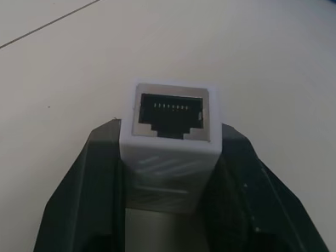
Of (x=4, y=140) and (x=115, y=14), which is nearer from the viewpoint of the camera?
(x=4, y=140)

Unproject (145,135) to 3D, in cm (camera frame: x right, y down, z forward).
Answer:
(-0.5, 0.2, 7.1)

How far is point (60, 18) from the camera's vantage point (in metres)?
0.145

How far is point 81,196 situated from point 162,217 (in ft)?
0.126

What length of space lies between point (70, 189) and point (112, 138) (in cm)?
1.6

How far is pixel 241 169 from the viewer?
0.232 ft

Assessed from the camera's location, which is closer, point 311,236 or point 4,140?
point 311,236

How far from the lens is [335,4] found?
175 millimetres

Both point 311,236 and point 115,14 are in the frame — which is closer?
point 311,236

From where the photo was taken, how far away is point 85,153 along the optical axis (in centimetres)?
7.1

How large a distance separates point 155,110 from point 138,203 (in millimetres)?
29

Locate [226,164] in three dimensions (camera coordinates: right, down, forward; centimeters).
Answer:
(1.2, 0.8, 7.2)

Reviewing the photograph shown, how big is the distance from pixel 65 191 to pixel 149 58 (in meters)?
0.085

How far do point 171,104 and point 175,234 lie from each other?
1.54 inches

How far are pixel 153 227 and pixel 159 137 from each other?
3.4 cm

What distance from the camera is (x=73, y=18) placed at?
5.75 inches

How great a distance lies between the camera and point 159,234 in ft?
0.307

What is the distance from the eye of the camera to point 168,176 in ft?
0.262

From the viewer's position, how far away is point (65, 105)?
0.393 ft

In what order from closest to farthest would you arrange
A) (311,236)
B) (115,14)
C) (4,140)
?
1. (311,236)
2. (4,140)
3. (115,14)

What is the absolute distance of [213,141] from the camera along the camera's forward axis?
0.238 ft

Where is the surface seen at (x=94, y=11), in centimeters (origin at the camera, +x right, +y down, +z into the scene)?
(-3.4, -5.3, 15.0)

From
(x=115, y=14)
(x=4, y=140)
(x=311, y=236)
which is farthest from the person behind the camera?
(x=115, y=14)
